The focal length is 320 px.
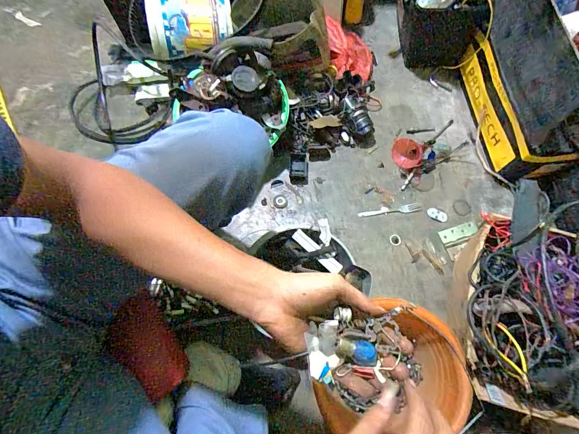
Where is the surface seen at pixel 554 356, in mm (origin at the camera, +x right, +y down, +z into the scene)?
(400, 209, 460)

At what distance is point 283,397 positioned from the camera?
65.3 centimetres

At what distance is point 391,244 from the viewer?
77.2cm

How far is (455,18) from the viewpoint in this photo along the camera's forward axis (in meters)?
0.837

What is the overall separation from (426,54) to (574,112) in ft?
1.407

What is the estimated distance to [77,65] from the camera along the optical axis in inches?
38.54

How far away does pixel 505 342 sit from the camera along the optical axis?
0.497 metres

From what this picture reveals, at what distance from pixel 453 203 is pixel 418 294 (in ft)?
0.888

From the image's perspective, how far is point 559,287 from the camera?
478mm

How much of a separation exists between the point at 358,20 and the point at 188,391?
1.107 meters

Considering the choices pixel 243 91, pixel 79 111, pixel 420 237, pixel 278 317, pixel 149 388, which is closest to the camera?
pixel 278 317

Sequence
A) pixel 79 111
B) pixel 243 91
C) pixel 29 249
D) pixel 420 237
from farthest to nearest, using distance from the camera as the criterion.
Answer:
pixel 79 111 → pixel 420 237 → pixel 243 91 → pixel 29 249

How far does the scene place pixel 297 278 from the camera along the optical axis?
34.3cm

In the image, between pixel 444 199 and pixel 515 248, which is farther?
pixel 444 199

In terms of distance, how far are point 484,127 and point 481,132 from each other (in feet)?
0.058

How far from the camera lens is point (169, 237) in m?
0.337

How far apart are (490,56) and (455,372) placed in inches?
30.61

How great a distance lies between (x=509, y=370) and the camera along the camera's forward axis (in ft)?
1.512

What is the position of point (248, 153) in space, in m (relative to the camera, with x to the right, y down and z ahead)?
(-0.053, -0.084, 0.429)

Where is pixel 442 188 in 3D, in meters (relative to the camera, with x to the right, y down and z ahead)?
(0.405, -0.076, 0.818)

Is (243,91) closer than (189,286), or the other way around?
(189,286)

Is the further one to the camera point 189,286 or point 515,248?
point 515,248

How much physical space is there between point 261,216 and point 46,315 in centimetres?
47.2
